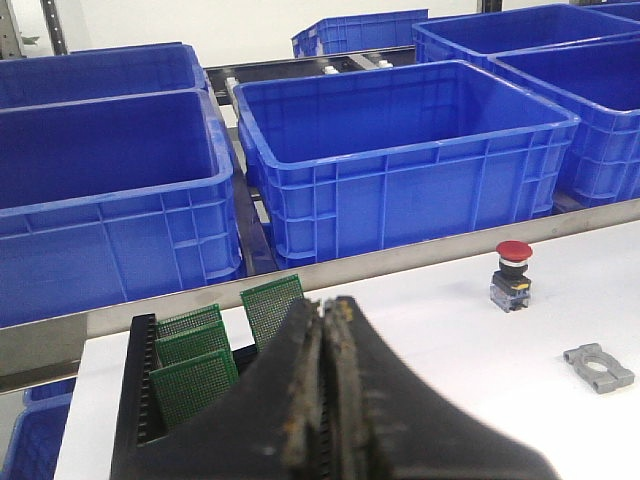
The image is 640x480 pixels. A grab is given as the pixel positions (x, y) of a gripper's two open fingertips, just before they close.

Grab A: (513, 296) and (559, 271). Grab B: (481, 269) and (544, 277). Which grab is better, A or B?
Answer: B

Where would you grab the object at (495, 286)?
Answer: [[485, 267], [540, 275]]

